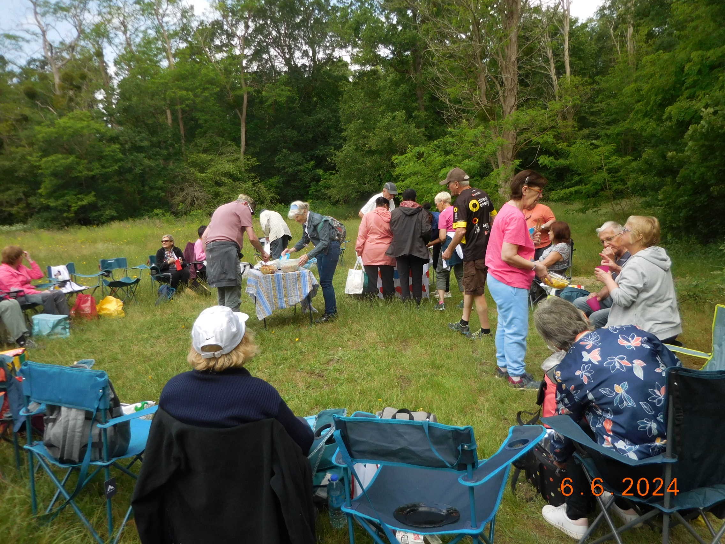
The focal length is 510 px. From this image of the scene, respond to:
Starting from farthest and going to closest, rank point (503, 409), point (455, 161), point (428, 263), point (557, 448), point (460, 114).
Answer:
1. point (460, 114)
2. point (455, 161)
3. point (428, 263)
4. point (503, 409)
5. point (557, 448)

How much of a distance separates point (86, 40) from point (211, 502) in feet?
126

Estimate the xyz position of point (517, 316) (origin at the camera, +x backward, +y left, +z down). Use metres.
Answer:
(-4.12, -1.26, 0.36)

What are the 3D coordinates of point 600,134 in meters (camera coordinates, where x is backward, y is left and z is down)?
(-18.31, -8.57, -4.95)

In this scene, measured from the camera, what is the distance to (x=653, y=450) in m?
2.17

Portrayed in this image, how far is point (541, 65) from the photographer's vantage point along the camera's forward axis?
74.7 feet

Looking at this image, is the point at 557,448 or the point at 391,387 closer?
the point at 557,448

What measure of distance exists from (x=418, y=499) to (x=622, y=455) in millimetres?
897

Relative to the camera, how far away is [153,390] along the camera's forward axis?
4543 mm

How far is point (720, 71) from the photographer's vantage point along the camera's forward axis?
1014 centimetres

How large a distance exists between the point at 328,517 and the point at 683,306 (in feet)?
18.4

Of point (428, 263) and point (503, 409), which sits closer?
point (503, 409)

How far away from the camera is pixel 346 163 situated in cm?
3050

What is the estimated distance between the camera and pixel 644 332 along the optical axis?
2.39 meters

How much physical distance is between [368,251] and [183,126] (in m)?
31.6

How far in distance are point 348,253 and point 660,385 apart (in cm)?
1188

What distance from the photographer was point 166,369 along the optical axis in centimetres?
511

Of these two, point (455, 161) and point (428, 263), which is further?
point (455, 161)

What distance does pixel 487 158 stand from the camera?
13.3 m

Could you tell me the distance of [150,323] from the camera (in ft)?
23.6

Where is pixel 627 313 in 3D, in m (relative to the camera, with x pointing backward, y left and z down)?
(-3.35, -1.74, 0.28)

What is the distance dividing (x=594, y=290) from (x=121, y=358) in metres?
6.74

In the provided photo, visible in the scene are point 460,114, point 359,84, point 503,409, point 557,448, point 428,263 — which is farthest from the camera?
point 359,84
